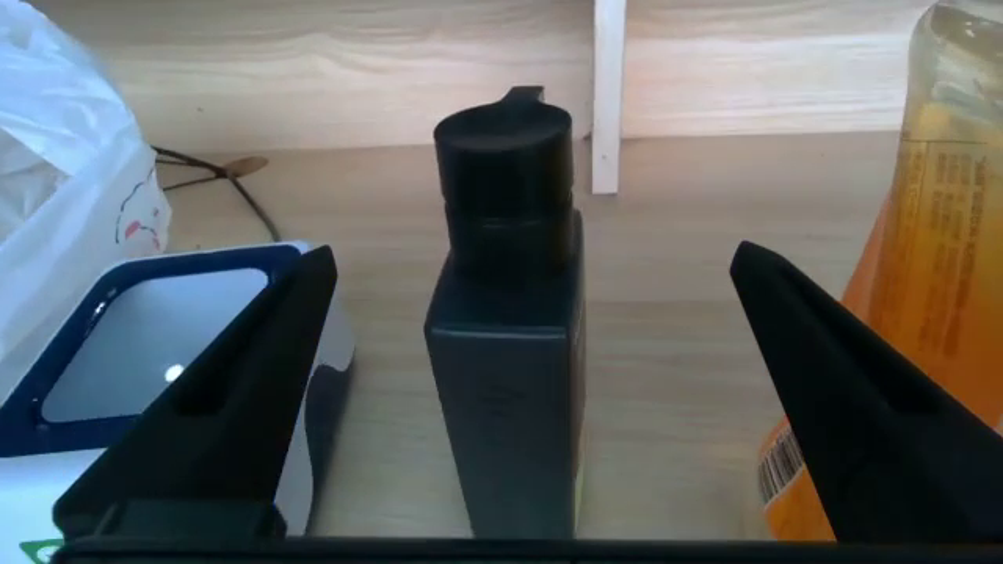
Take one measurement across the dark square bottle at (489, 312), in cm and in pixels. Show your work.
Actual size ≈ 3.4 cm
Endpoints: (428, 312), (582, 312)
Apparent size = 582 − 428 = 154 px
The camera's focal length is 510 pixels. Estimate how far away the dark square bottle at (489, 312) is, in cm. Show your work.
Distance from the camera = focal length × actual size ÷ apparent size = 510 × 3.4 ÷ 154 = 11.3 cm
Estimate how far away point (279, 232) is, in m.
0.37
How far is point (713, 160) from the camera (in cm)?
36.9
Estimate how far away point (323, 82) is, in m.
0.46
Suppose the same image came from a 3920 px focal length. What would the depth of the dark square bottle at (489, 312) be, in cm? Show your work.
Distance from the camera = focal length × actual size ÷ apparent size = 3920 × 3.4 ÷ 154 = 86.5 cm
